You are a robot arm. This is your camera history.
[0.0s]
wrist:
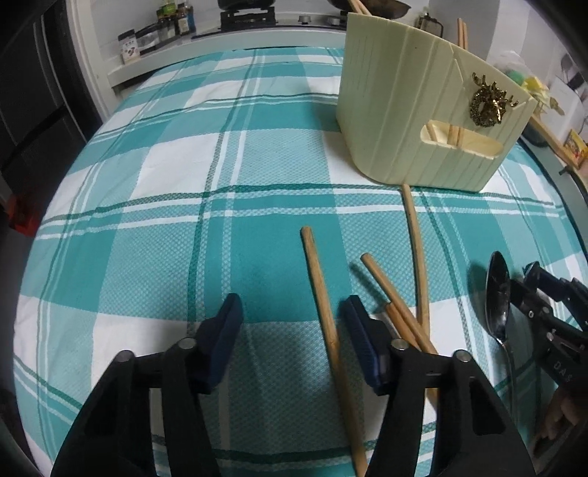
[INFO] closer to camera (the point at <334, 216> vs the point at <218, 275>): the point at <218, 275>
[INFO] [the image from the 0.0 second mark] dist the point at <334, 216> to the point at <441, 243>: 83 mm
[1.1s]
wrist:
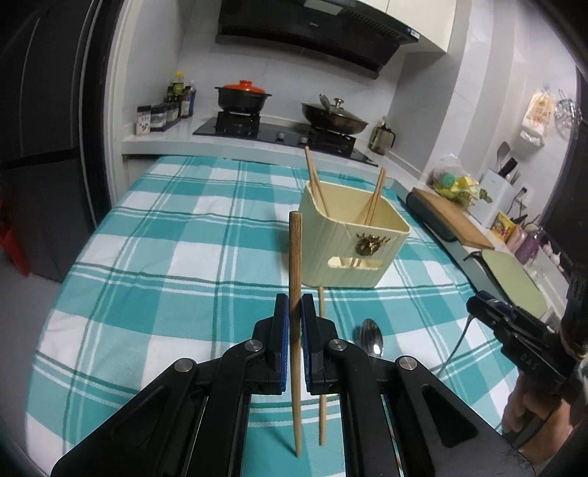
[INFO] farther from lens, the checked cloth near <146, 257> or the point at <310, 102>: the point at <310, 102>
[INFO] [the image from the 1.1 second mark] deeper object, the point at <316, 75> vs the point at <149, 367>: the point at <316, 75>
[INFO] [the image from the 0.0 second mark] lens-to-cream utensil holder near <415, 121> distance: 115 mm
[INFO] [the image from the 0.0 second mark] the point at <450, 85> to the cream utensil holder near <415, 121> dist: 37 mm
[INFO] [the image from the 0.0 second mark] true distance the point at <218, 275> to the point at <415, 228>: 134 mm
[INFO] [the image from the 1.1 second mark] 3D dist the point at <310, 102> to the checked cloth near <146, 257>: 1177 mm
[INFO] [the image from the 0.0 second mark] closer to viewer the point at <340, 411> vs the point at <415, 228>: the point at <340, 411>
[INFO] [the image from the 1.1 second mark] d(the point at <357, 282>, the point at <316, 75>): 1169 mm
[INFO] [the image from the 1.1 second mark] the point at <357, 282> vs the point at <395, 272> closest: the point at <357, 282>
